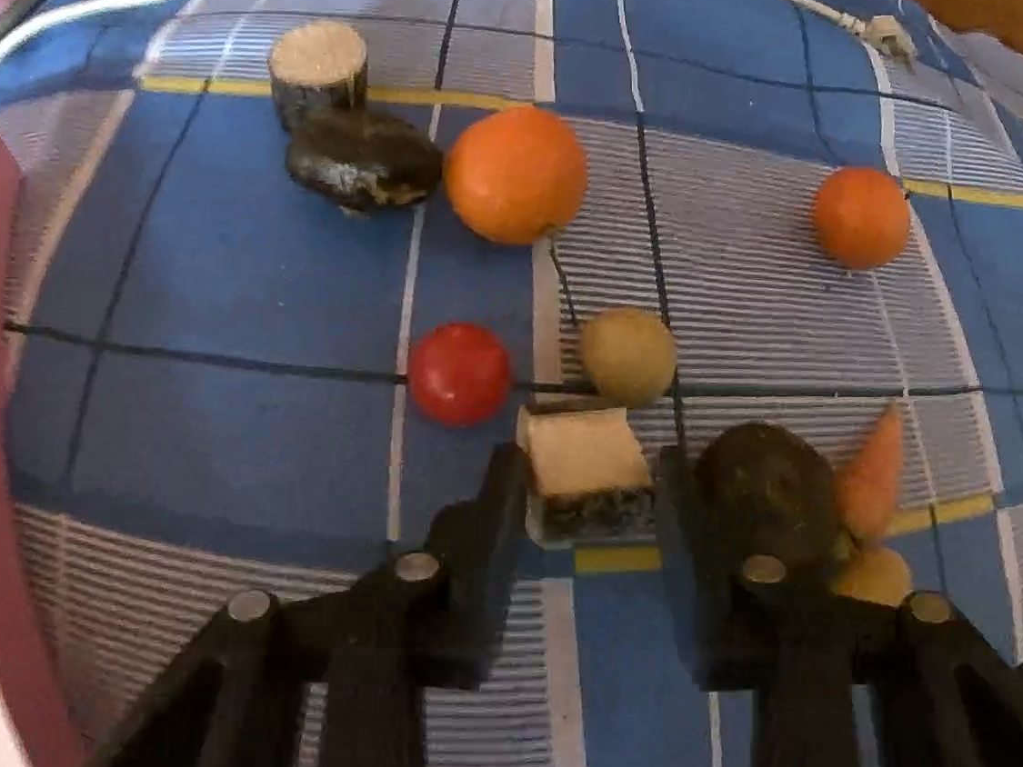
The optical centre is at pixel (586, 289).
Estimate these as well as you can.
Please state where the carrot is relative to the camera as three numbers (x, y, z) in centimeters, using axes x forward, y left, z up.
(14.0, -8.3, -4.8)

Suppose the camera sits at the origin with axes x forward, y left, z up. Where, in centimeters, is the dark avocado?
(12.6, -4.3, -4.3)

